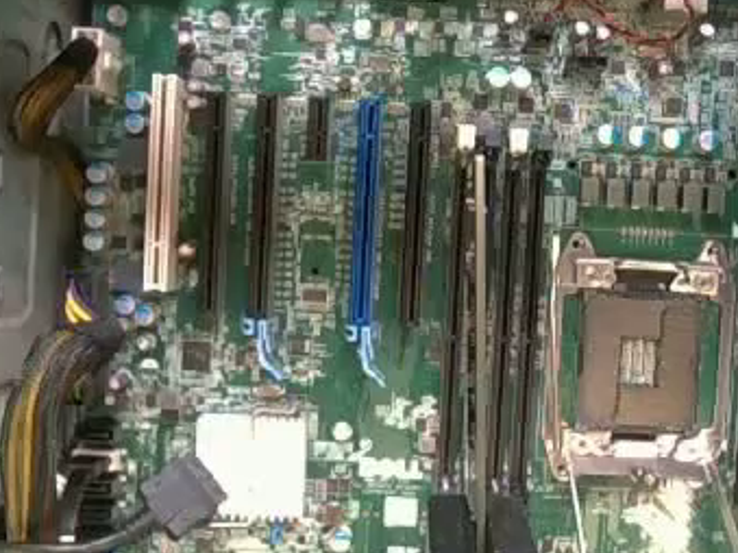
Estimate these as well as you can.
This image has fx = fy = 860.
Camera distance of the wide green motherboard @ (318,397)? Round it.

14 in, roughly.

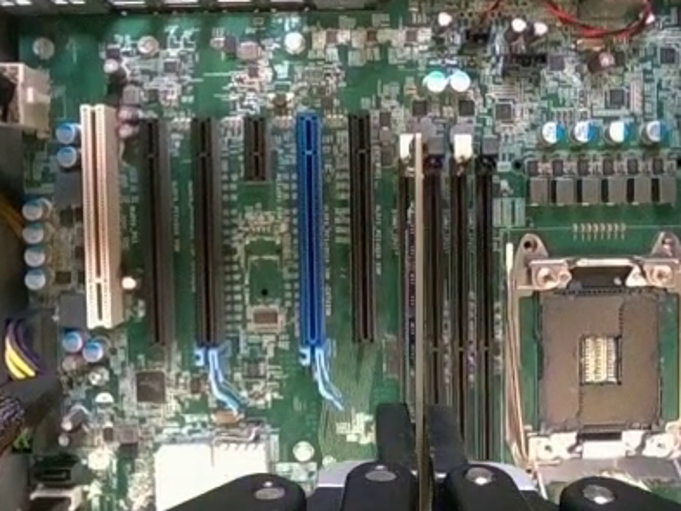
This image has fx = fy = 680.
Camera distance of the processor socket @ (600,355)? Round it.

11 in, roughly.

